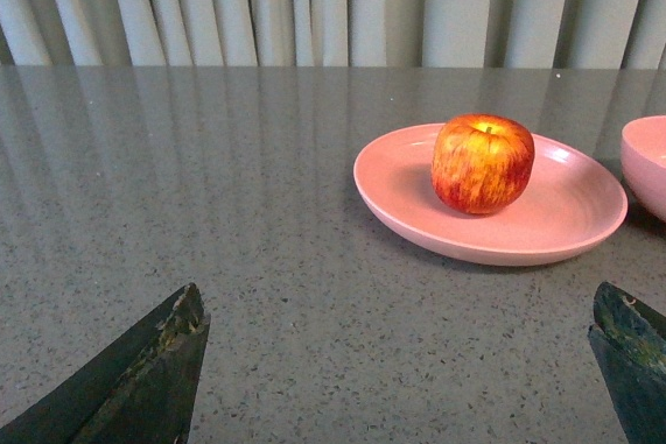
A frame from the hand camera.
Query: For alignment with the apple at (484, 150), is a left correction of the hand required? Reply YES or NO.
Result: NO
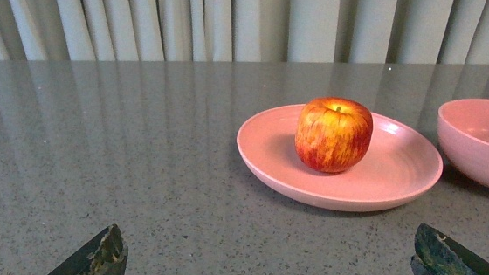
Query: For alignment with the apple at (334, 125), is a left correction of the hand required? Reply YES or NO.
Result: NO
